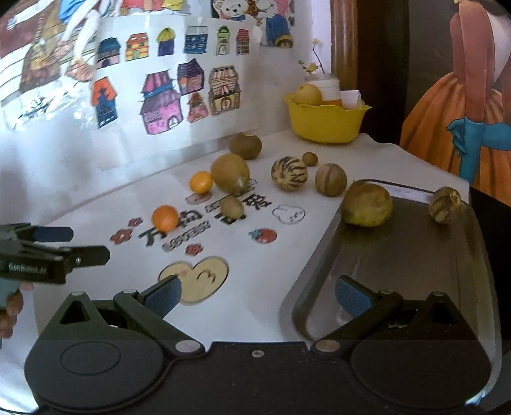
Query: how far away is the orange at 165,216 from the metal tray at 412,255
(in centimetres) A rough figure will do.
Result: 29 centimeters
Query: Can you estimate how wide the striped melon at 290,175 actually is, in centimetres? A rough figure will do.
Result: 5 centimeters
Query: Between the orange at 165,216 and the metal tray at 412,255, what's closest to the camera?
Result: the metal tray
